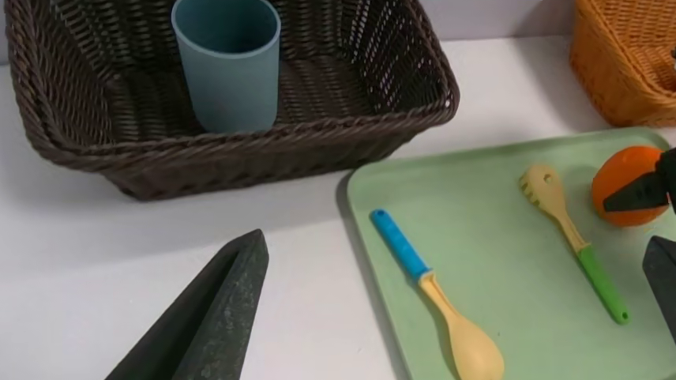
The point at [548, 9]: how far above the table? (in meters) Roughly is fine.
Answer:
It's 0.04 m up.
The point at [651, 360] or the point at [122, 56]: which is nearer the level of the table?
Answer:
The point at [651, 360] is lower.
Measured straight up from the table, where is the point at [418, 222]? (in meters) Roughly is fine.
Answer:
Its height is 0.00 m.
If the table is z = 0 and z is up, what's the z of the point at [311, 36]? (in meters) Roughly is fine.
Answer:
Its height is 0.04 m.
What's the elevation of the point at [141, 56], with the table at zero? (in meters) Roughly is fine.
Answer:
It's 0.03 m up.
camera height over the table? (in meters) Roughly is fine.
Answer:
The camera is at 0.38 m.
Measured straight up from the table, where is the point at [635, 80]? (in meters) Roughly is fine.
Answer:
It's 0.08 m up.
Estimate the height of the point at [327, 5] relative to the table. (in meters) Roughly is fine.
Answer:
It's 0.07 m up.
